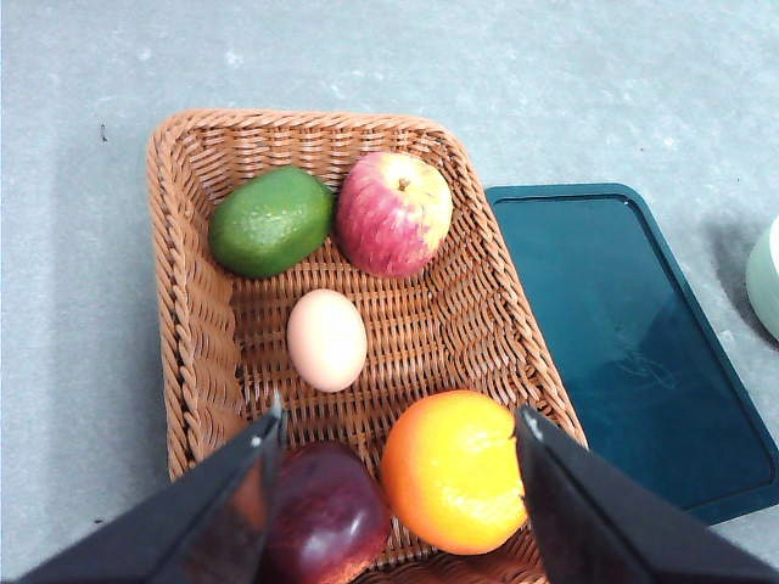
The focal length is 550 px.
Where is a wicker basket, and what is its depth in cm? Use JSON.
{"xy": [453, 325], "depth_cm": 35.7}
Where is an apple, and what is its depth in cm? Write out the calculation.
Pixel: (393, 213)
Endpoints: (364, 270), (419, 159)
Apparent size = √((419 − 364)² + (270 − 159)²) = 124 px
Actual size ≈ 7.7 cm
Distance from the camera = focal length × actual size ÷ apparent size = 550 × 7.7 ÷ 124 = 34.2 cm
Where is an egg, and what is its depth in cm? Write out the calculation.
Pixel: (325, 327)
Endpoints: (327, 290), (327, 391)
Apparent size = 391 − 290 = 101 px
Actual size ≈ 5.7 cm
Distance from the camera = focal length × actual size ÷ apparent size = 550 × 5.7 ÷ 101 = 31.0 cm
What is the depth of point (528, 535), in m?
0.287
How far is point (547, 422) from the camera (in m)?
0.116
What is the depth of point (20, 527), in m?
0.260
